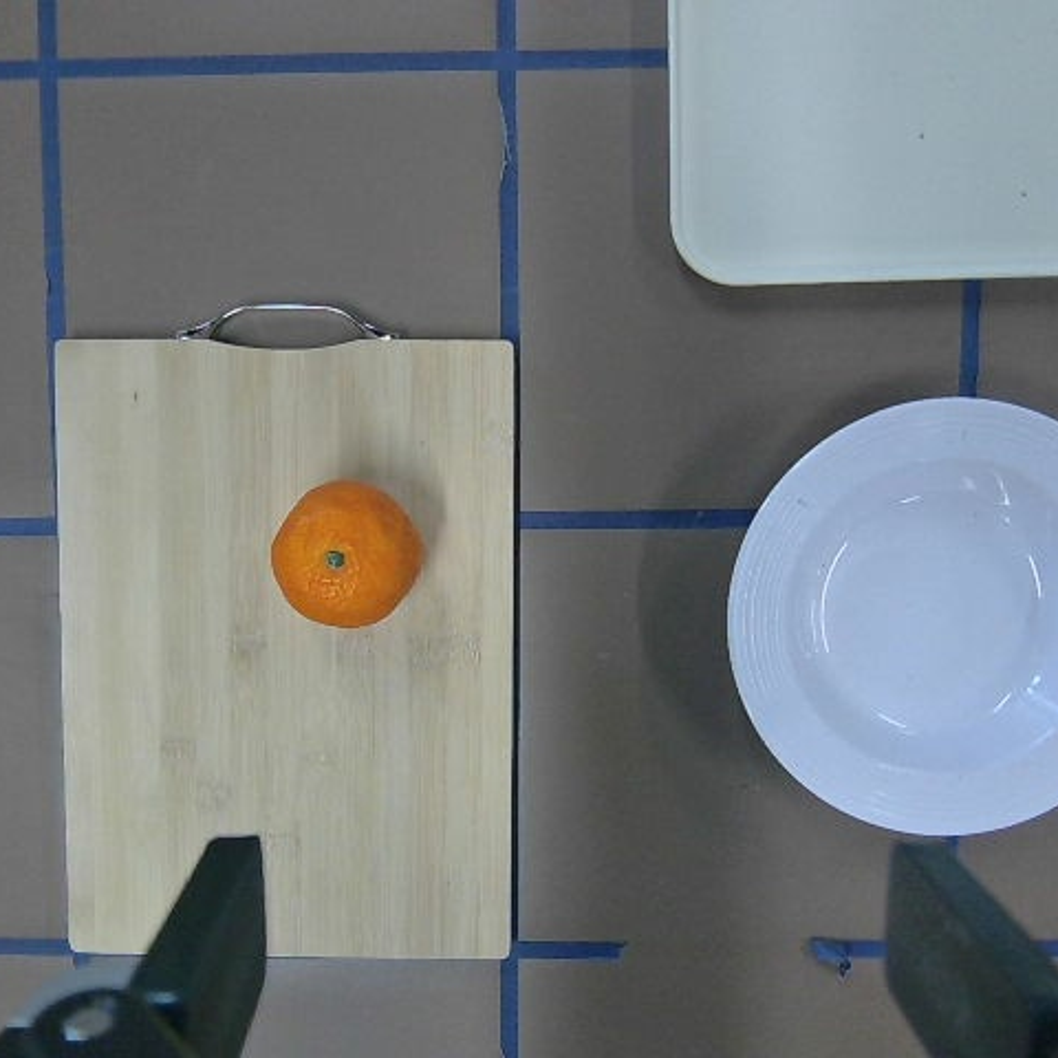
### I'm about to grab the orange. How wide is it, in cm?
6.7cm

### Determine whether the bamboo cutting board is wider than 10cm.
Yes

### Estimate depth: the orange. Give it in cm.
47.3cm

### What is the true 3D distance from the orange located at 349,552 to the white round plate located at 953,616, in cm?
32.1cm

